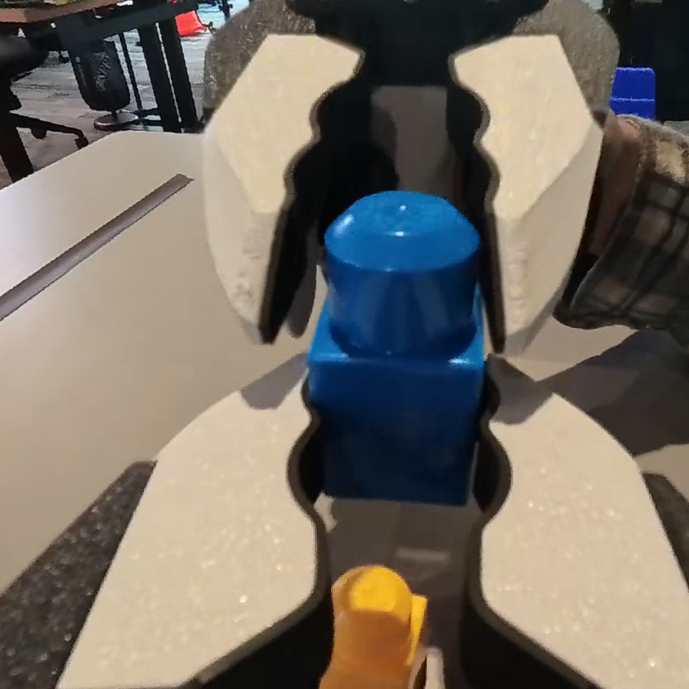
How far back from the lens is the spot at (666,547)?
Approximately 73 mm.
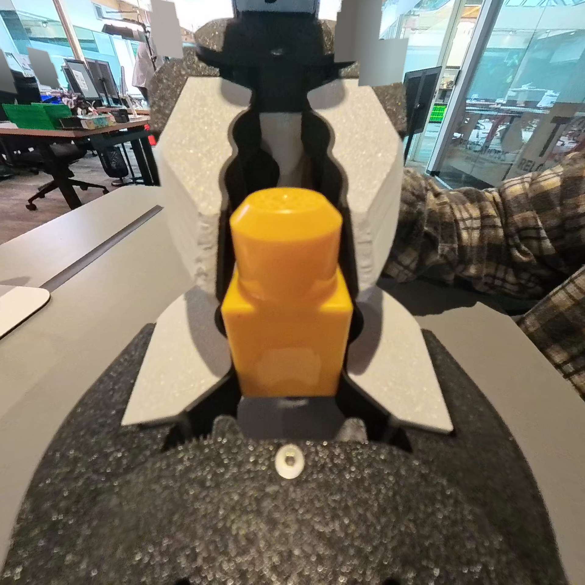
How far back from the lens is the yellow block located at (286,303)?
Approximately 59 mm.
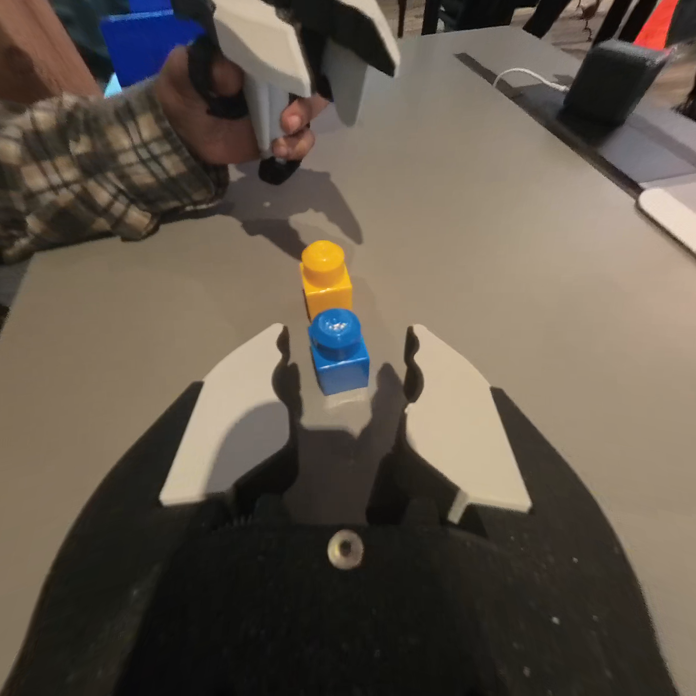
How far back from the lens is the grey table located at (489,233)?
Approximately 273 mm.
